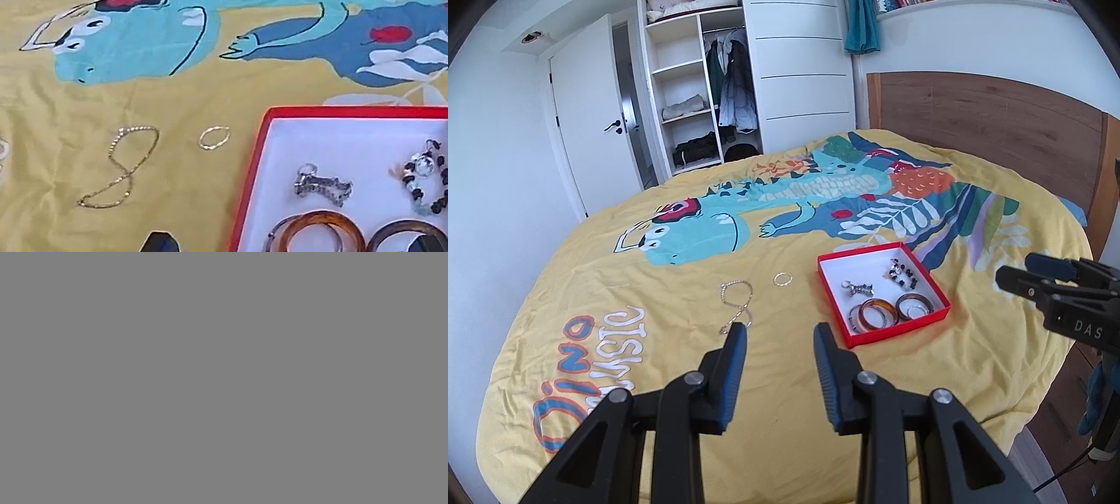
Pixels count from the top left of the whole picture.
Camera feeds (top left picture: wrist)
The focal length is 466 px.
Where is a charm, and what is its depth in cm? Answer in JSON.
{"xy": [322, 187], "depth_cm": 45.2}
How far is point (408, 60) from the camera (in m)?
0.60
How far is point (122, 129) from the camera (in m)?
0.58
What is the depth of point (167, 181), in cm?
49.6
